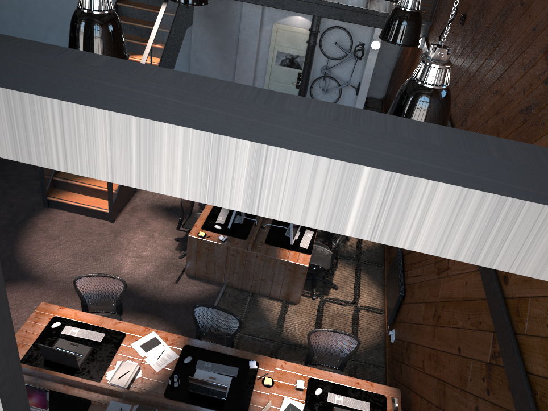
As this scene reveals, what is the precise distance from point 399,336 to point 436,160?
6.55 metres

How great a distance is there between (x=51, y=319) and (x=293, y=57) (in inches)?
326

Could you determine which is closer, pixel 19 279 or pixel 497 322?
pixel 497 322

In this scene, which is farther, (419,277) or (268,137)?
(419,277)

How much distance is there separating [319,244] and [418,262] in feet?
5.79

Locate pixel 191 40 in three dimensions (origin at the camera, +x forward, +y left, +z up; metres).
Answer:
(12.30, 2.02, 4.02)

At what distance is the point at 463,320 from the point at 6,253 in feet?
20.5

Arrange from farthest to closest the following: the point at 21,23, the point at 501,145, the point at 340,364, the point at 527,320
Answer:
1. the point at 21,23
2. the point at 340,364
3. the point at 527,320
4. the point at 501,145

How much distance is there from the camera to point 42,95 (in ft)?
1.18

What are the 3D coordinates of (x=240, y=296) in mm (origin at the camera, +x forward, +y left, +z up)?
(7296, 482, -1317)

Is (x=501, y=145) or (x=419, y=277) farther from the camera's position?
(x=419, y=277)

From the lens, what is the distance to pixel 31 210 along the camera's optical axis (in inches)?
322

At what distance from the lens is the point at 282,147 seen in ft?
1.14

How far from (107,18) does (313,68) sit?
8.54 meters

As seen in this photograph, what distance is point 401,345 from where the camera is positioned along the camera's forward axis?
6.28m

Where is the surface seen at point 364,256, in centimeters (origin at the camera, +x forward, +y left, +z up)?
(849, -152, -86)

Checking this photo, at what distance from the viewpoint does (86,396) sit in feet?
15.9

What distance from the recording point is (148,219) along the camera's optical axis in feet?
27.7

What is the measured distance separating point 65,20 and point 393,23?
10.2 m

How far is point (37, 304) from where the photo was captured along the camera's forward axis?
6607mm

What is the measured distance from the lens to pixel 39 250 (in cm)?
745

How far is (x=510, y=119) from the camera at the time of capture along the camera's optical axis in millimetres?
4311

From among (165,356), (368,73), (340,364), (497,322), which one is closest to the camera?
(497,322)
